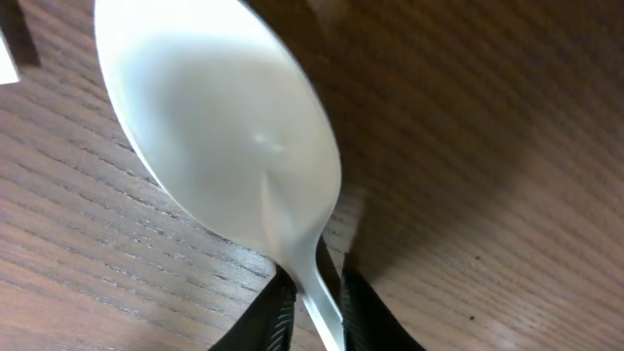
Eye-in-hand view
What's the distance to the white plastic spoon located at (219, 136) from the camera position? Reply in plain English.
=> I'd estimate 2.8 inches.
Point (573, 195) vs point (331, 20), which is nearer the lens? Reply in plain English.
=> Point (331, 20) is nearer the lens.
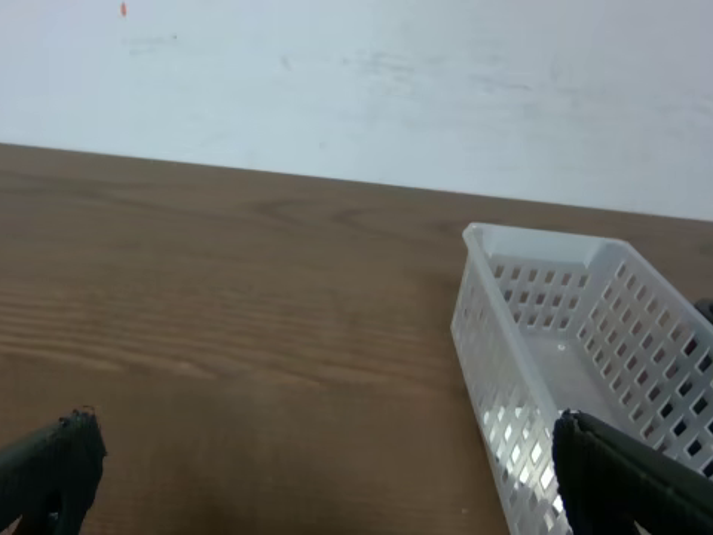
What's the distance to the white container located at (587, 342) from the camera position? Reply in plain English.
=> I'd estimate 15.1 inches.
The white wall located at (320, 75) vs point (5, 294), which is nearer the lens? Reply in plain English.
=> Point (5, 294) is nearer the lens.
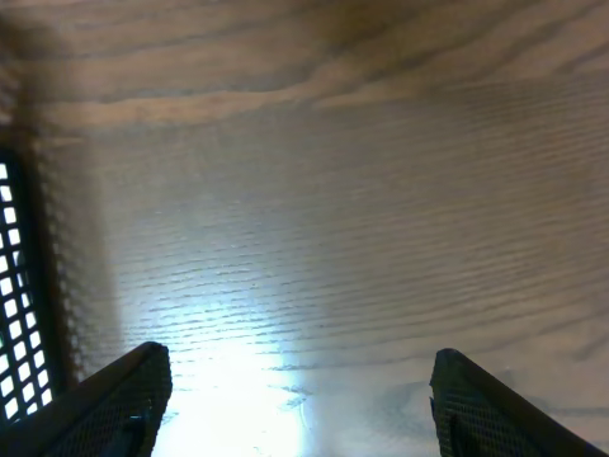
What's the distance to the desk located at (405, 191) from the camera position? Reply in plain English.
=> I'd estimate 9.8 inches.
